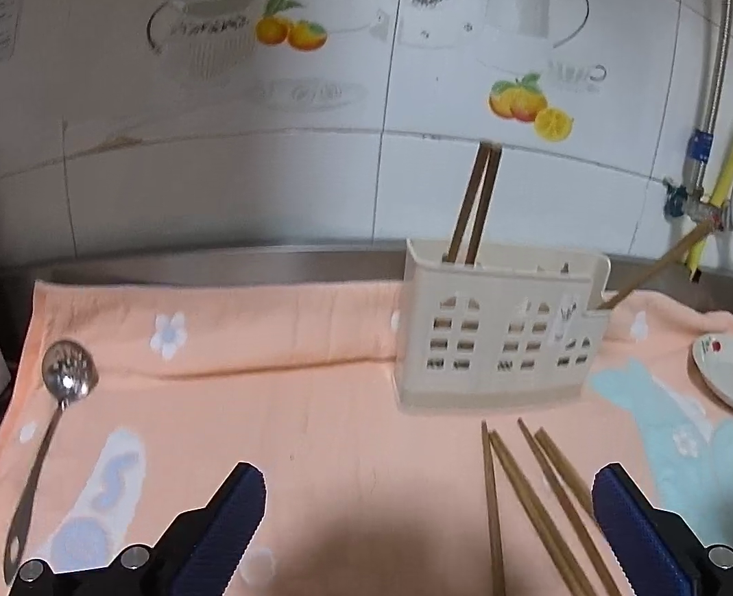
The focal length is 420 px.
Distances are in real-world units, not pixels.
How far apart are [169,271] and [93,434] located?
0.555 ft

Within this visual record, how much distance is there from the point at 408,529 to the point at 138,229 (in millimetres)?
370

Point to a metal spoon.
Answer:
[48,435]

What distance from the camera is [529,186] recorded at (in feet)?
1.366

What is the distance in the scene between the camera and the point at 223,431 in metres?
0.329

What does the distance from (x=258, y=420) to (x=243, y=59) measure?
31.9cm

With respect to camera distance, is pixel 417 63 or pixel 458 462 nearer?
pixel 458 462

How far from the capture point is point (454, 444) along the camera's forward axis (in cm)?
32.9

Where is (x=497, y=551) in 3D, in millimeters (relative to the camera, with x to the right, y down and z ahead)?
(83, 166, 232)

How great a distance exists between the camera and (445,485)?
28.9 centimetres

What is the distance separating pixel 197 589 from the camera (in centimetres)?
6.5

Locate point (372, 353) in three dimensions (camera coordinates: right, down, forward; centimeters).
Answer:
(0.6, 5.5, 41.8)

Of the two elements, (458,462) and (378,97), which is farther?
(378,97)

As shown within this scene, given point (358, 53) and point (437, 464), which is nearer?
point (437, 464)

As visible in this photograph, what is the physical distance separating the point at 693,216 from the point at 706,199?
0.324 feet

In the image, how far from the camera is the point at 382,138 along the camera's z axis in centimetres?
38.1

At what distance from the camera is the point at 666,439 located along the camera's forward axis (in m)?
0.326

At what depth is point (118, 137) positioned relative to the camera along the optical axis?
0.340 meters

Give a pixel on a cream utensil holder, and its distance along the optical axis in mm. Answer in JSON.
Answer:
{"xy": [497, 336], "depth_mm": 329}
